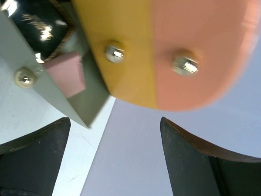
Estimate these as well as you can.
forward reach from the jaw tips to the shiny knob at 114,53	7.3 centimetres
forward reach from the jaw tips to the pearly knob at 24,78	5.3 centimetres
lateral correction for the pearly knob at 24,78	left
